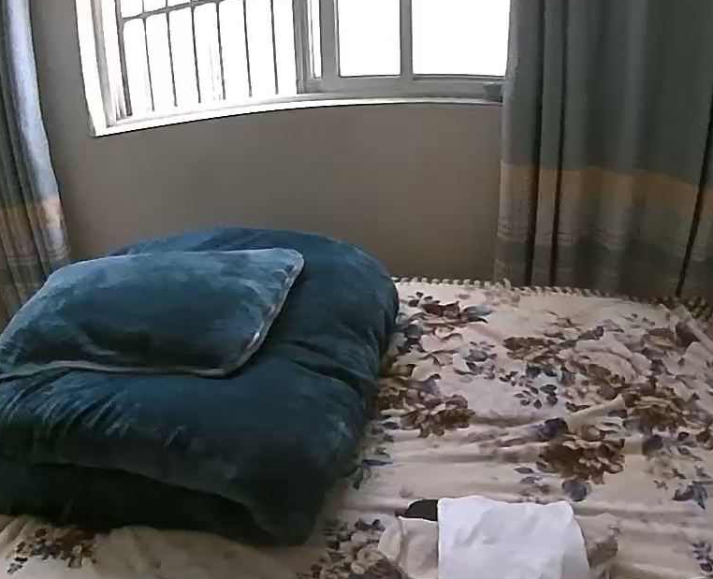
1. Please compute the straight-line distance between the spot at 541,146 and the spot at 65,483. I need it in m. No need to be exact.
About 1.29 meters.
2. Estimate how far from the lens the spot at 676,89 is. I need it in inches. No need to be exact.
50 inches, roughly.
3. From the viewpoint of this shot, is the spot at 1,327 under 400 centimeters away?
yep
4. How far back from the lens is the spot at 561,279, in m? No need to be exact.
1.52 meters from the camera.
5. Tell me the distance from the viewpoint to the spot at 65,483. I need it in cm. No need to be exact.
It's 83 centimeters away.
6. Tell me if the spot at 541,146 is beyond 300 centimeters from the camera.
nope
